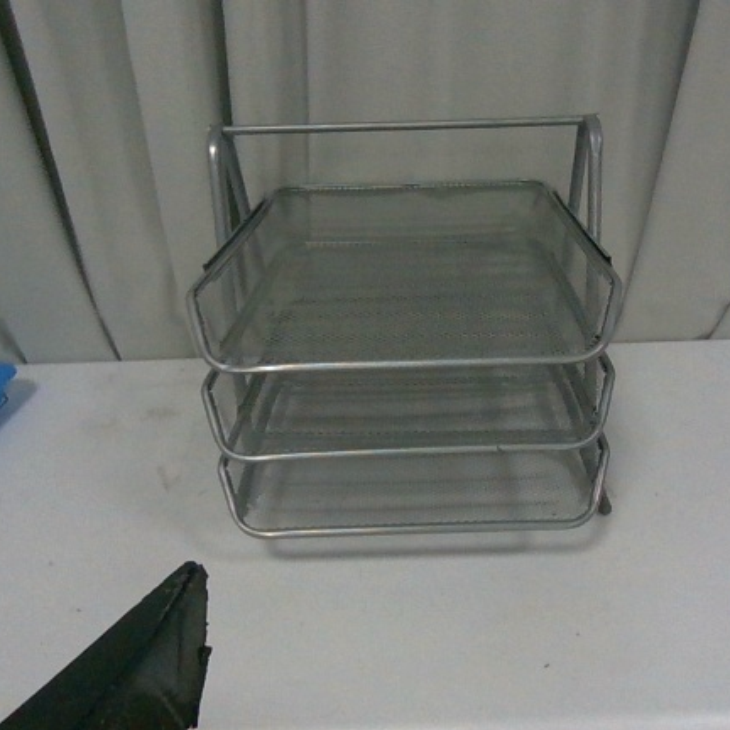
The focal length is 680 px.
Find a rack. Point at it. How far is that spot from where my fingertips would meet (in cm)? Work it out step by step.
Where the fingertips would meet: pixel (453, 565), depth ≈ 10.0 cm
Rack: pixel (443, 288), depth ≈ 60.8 cm
Forward = object depth − fingertip depth = 60.8 − 10.0 = 50.8 cm
Right of the fingertips ≈ 3.0 cm
Down from the fingertips ≈ -13.6 cm
Distance = √(forward² + right² + down²) = √(50.8² + 3.0² + (-13.6)²) = 52.7 cm
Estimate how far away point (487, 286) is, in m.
0.60
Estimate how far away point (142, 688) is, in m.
0.08
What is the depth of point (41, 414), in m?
0.66
